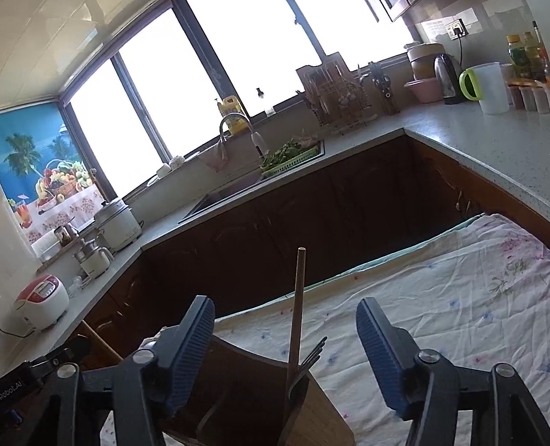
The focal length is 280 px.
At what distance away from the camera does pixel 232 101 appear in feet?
5.411

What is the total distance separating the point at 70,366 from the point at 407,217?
1266 mm

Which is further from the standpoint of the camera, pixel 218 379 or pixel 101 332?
pixel 101 332

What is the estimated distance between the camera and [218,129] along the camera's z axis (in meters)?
1.865

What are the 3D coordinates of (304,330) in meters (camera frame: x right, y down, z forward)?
(0.044, 0.161, 0.400)

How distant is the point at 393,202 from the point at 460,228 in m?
0.757

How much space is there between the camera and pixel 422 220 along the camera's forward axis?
1.139 metres

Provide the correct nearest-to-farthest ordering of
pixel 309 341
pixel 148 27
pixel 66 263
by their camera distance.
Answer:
pixel 309 341 → pixel 66 263 → pixel 148 27

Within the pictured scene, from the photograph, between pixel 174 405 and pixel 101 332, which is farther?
pixel 101 332

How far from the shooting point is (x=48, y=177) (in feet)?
5.209

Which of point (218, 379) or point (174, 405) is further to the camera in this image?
point (218, 379)

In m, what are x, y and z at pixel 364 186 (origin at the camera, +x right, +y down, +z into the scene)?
(0.372, -0.152, 1.123)

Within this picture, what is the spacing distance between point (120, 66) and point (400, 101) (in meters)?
2.002

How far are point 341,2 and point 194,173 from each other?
1510 millimetres

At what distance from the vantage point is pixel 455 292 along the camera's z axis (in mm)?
312

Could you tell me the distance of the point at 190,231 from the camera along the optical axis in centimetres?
133.5

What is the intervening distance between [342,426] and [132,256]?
4.636 ft

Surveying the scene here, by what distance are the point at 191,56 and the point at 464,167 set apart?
1.840 metres

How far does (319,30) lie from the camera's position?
4.843 feet

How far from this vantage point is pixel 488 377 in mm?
59

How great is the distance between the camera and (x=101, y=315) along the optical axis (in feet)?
3.408

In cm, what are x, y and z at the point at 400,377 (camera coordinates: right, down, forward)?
(3.6, 4.5, 6.7)

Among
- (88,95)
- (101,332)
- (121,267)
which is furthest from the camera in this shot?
(88,95)
